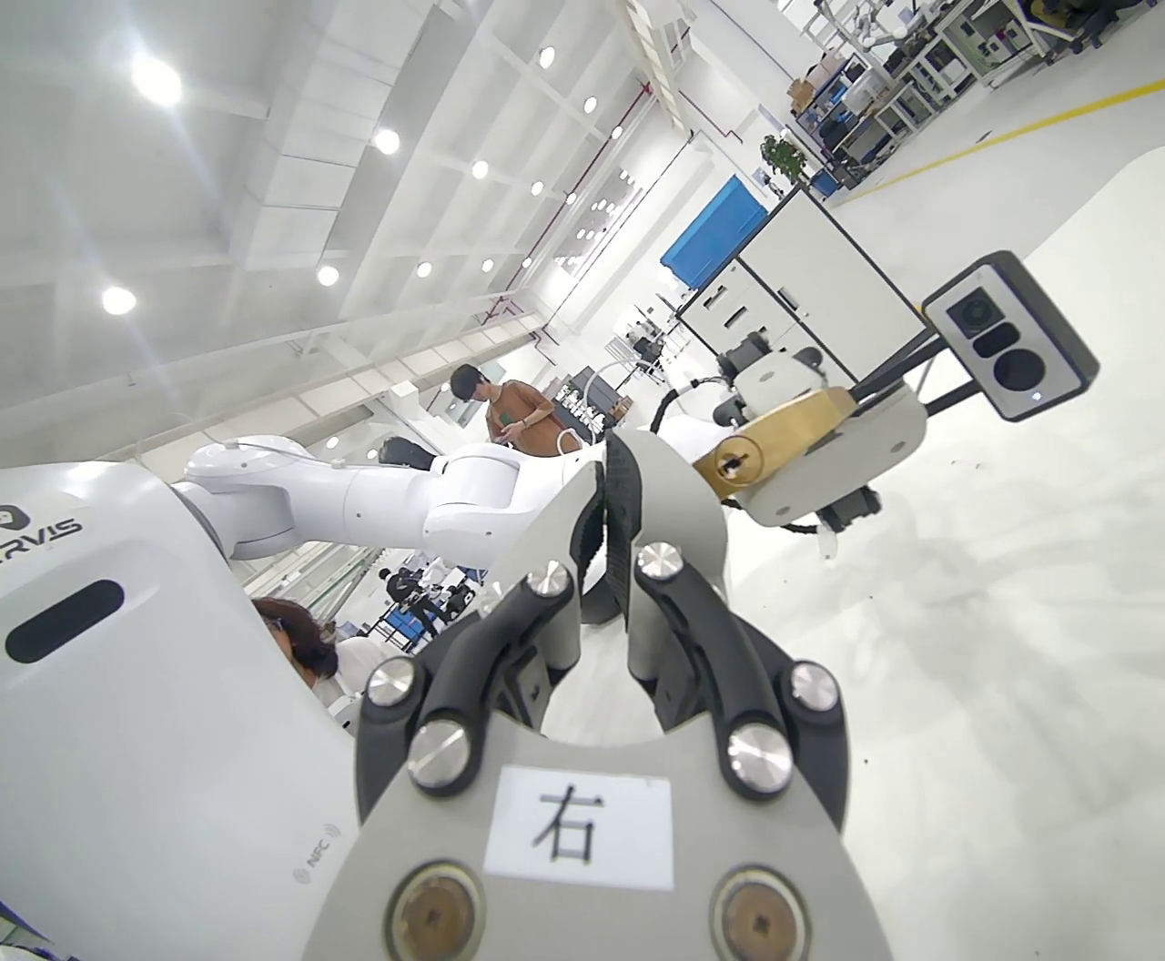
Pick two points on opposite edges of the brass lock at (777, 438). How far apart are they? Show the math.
True size ≈ 1.5 cm
Edges: (762, 416), (792, 460)
Size in the image = √((792 - 762)² + (460 - 416)²) = 53 px
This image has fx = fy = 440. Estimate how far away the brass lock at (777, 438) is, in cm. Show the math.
Distance from the camera = focal length · true size / size in the image = 440 · 1.5 / 53 = 12.5 cm
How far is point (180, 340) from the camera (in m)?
3.22
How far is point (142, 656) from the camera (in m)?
0.27
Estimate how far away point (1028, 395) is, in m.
0.16
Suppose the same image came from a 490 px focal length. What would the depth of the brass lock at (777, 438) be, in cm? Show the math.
Distance from the camera = focal length · true size / size in the image = 490 · 1.5 / 53 = 13.9 cm
